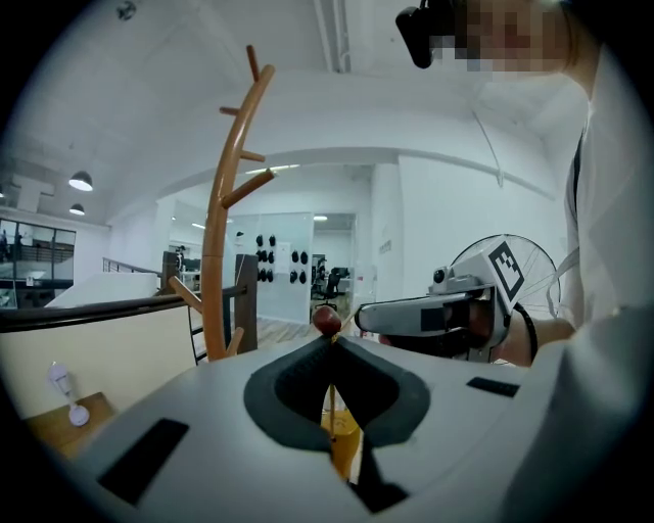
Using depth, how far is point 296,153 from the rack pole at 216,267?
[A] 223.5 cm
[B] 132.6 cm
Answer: [B] 132.6 cm
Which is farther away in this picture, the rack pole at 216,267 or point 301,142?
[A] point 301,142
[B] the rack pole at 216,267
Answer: [A] point 301,142
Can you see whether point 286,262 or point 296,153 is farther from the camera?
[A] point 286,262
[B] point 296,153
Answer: [A] point 286,262
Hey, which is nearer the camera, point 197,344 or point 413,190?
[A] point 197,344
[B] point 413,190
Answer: [B] point 413,190
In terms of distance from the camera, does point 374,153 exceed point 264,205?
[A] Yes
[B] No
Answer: [B] No
